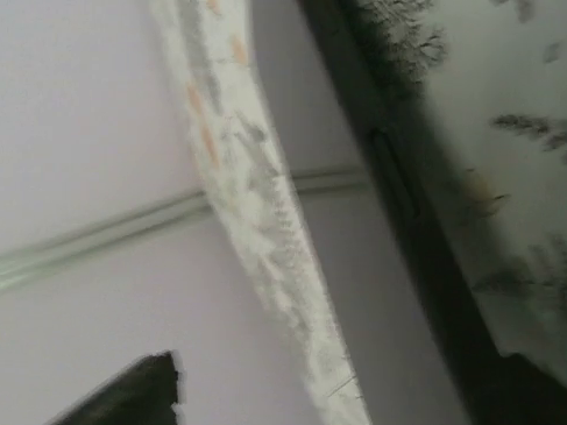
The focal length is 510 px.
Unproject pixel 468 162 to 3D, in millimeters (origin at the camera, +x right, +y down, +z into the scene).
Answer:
(36, -10, 95)

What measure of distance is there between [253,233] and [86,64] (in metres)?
0.271

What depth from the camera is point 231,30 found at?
0.229 metres

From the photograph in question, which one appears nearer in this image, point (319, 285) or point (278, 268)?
point (319, 285)

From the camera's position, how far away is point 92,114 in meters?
0.537

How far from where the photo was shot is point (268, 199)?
0.925ft

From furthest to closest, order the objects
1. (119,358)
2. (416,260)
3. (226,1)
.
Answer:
(119,358) > (226,1) > (416,260)

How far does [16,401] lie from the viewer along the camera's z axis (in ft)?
1.570

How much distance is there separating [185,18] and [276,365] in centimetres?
30.4

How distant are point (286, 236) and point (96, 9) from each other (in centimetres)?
34.2

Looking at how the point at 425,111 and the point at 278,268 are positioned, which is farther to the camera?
the point at 278,268

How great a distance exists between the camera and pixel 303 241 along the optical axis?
0.782 feet

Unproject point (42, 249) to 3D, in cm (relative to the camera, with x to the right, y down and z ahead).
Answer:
(-27.4, 4.2, 59.9)

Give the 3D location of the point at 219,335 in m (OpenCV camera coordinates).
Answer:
(-0.061, 0.120, 0.501)

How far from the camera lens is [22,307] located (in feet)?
1.845

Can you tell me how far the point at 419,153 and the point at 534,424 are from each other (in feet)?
0.189

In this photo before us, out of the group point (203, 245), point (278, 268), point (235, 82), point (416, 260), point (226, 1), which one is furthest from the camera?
point (203, 245)

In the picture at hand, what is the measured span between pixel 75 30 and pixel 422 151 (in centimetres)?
46.6

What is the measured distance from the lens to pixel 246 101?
0.815 feet

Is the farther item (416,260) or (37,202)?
(37,202)

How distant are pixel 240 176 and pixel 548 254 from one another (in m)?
0.272

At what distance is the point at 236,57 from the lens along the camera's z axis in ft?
0.778

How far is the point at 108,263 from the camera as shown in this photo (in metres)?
0.595
